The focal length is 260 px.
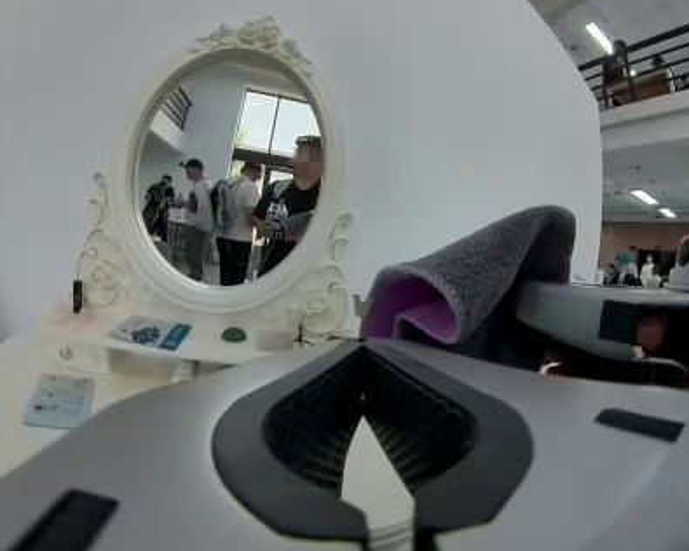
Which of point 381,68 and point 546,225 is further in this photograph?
point 381,68

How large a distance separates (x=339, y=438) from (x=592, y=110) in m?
1.81

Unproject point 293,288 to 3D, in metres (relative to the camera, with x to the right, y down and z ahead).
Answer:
(-0.120, 0.033, 0.629)

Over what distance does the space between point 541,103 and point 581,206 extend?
1.781ft

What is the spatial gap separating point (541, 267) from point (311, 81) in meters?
0.62

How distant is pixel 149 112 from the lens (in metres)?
0.46

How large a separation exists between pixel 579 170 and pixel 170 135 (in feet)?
5.25

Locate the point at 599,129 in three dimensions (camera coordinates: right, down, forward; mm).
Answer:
(1424, -730, 932)

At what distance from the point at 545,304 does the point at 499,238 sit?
52mm

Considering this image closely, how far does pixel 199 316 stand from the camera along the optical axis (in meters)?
0.58

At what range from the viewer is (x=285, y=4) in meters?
0.44

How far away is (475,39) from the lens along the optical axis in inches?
23.83

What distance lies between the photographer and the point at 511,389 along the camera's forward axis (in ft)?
0.22

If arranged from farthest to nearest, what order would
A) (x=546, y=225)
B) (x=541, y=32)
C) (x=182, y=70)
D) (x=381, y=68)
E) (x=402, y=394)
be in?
(x=541, y=32) → (x=381, y=68) → (x=182, y=70) → (x=546, y=225) → (x=402, y=394)

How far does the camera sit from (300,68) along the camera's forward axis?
0.50m

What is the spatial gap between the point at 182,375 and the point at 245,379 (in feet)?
1.89

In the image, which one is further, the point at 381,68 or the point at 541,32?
the point at 541,32

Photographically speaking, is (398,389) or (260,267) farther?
(260,267)

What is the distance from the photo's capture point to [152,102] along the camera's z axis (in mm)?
447

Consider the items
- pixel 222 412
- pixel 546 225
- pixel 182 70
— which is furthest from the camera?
pixel 182 70

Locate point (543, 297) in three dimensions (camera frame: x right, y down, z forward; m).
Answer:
(0.110, 0.017, 0.127)

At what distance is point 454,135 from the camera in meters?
0.66

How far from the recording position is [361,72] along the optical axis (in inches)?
21.20
